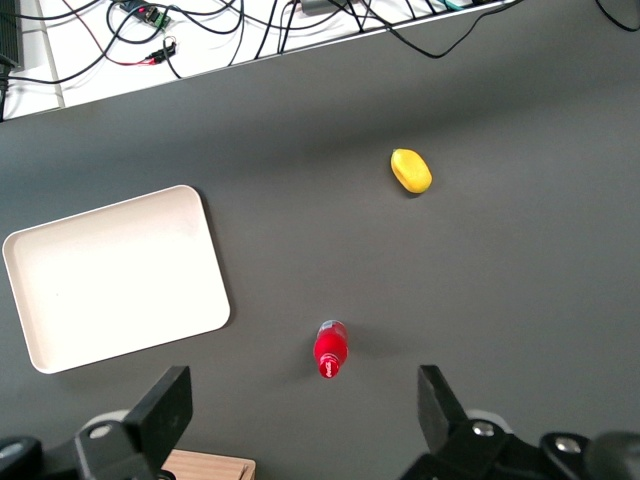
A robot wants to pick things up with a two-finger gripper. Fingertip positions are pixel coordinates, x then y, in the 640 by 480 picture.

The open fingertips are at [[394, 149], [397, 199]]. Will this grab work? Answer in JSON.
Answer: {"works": false, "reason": "slips"}

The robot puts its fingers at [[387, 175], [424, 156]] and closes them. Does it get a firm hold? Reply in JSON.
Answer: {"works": true}

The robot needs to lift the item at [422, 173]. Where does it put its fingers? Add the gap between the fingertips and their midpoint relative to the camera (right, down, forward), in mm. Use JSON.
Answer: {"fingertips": [[390, 180], [427, 163]], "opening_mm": 72, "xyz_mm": [149, -121, 676]}

